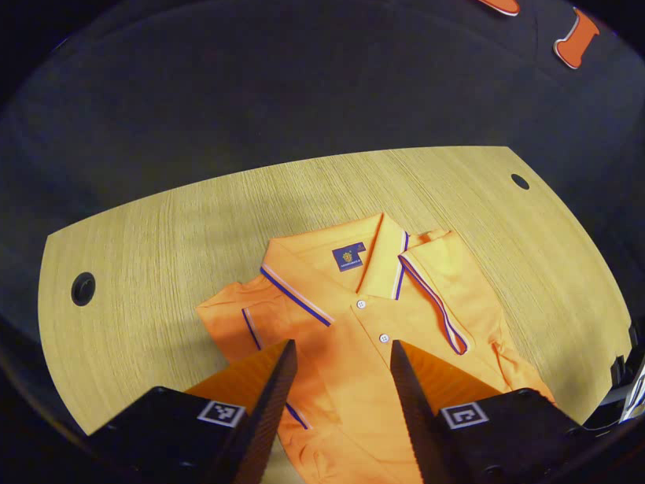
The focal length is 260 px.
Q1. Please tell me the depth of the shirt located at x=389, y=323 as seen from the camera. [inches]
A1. 9.6 in

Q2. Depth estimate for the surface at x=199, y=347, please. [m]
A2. 0.225 m

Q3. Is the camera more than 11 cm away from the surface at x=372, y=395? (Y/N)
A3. Y

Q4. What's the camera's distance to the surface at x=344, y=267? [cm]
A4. 28.1 cm

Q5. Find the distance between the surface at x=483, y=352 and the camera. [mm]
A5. 216 mm

